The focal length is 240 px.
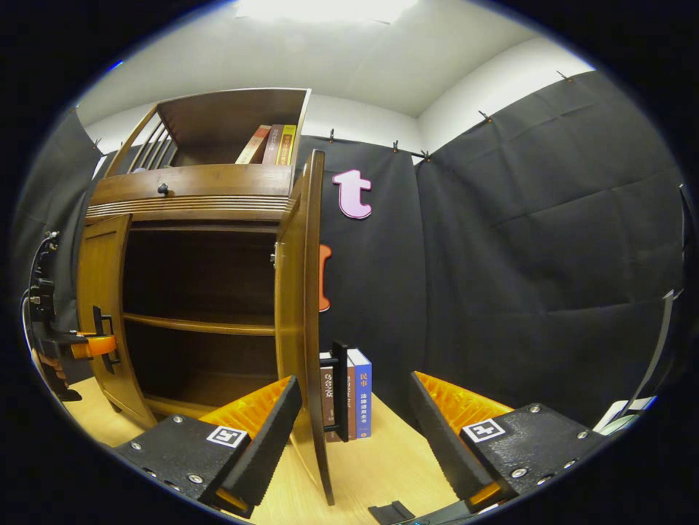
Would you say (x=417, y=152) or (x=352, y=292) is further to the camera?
(x=417, y=152)

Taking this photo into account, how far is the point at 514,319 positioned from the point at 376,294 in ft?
2.072

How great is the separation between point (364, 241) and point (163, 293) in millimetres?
929

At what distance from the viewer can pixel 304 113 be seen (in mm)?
576

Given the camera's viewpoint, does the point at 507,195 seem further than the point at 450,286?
No

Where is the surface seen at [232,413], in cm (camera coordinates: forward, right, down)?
(8.0, -5.6, 8.2)

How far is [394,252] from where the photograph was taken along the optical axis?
1139 millimetres

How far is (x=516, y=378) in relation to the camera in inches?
22.02

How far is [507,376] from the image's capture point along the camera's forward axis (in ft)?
1.957

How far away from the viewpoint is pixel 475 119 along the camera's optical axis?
1333mm

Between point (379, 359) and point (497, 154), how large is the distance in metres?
1.198

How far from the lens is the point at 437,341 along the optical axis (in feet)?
3.321

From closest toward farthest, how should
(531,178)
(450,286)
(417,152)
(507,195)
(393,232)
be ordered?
1. (531,178)
2. (507,195)
3. (450,286)
4. (393,232)
5. (417,152)

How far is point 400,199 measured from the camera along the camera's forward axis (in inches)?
47.58

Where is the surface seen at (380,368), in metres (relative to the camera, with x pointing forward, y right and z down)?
(1.027, 0.153, 0.585)

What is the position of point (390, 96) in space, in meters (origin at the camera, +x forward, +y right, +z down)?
(1.915, 0.456, -2.053)

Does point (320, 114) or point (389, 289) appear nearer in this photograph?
point (389, 289)

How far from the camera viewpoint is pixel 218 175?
43.7cm

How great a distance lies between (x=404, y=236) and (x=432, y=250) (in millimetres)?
168

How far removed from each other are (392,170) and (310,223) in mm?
1246

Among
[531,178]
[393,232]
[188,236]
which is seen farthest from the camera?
[393,232]

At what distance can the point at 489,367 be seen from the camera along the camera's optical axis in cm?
69.0

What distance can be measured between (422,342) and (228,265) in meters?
0.975
